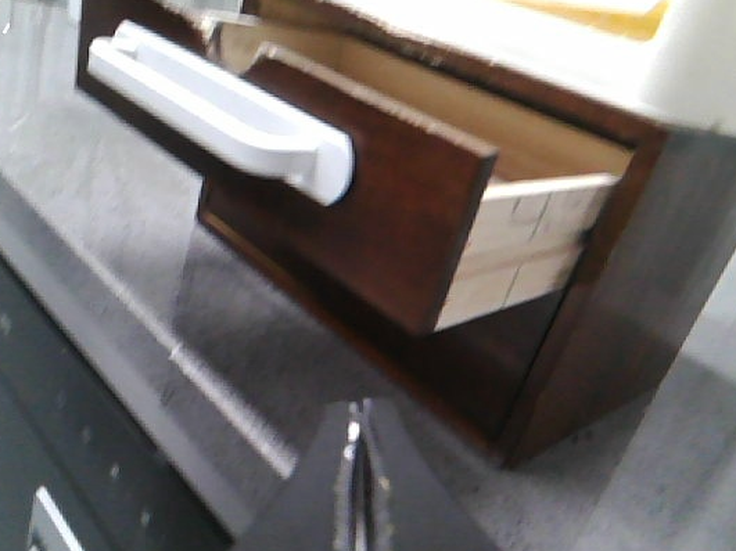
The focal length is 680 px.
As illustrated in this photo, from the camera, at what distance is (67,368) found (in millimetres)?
531

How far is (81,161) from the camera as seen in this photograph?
0.652 meters

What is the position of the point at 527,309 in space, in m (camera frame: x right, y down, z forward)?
(0.090, 0.019, 0.383)

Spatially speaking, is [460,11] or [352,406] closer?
[352,406]

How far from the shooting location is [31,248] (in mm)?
550

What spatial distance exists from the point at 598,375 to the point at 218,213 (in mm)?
332

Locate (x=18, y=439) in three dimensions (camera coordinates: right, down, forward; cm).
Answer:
(-32.2, 15.1, 63.0)

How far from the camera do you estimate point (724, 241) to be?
1.631ft

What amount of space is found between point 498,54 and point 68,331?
0.369 metres

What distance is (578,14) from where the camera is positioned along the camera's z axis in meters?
0.359

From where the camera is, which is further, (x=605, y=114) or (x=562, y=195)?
(x=605, y=114)

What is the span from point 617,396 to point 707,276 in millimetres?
114

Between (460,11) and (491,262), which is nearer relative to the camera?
(491,262)

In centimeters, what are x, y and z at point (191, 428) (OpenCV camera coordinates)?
(-10.4, 9.0, 40.2)

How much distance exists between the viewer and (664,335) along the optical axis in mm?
508

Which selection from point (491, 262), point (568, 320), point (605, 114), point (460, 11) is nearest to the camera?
point (491, 262)

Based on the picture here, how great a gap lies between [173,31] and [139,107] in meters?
0.049

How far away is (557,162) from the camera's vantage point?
40.9 centimetres

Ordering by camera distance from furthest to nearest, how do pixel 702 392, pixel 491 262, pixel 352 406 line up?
pixel 702 392, pixel 491 262, pixel 352 406

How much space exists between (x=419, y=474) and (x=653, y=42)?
0.312 metres

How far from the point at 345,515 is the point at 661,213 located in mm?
344

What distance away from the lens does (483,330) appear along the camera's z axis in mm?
403

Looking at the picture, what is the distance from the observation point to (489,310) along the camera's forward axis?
31.4 centimetres
